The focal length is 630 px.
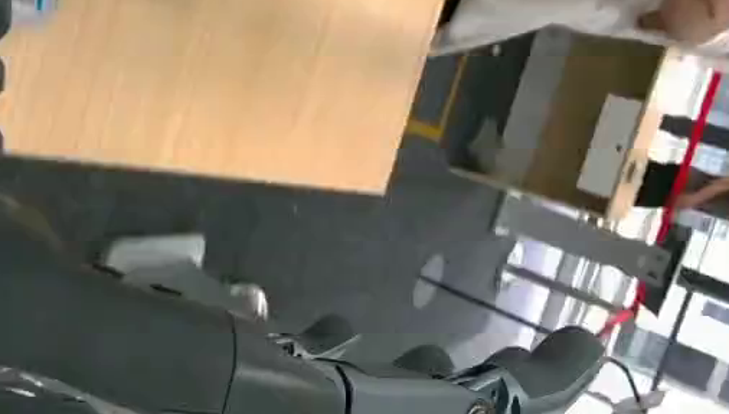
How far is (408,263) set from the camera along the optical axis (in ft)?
9.23

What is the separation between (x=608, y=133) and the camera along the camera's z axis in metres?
2.47

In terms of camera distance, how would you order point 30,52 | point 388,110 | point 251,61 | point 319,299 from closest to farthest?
point 30,52 → point 251,61 → point 388,110 → point 319,299

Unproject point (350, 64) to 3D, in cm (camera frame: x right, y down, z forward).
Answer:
(-1.3, -15.1, 66.0)

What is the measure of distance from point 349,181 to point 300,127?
0.412ft

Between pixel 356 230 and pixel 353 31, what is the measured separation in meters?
1.70

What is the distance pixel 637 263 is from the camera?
322.4cm

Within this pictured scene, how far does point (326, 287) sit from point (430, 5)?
1612 millimetres

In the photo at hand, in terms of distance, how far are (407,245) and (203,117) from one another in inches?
88.80

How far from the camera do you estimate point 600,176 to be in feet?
8.23

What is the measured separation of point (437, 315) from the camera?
3372mm

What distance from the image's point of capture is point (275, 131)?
1.947 ft

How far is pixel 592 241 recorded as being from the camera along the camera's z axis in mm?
3274

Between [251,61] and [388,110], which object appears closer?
[251,61]

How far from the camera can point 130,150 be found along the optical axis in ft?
1.51

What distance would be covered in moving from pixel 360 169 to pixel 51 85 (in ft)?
1.32

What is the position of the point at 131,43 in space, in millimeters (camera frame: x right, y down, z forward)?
(-156, -110, 431)

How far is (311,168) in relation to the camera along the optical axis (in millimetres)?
661

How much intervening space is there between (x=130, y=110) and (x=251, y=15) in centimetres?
13.4

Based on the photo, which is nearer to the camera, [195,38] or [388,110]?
[195,38]

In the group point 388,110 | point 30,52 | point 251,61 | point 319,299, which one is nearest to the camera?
point 30,52

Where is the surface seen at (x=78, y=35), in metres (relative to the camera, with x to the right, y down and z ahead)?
(-0.175, -0.106, 0.397)

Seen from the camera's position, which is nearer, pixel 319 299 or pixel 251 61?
pixel 251 61
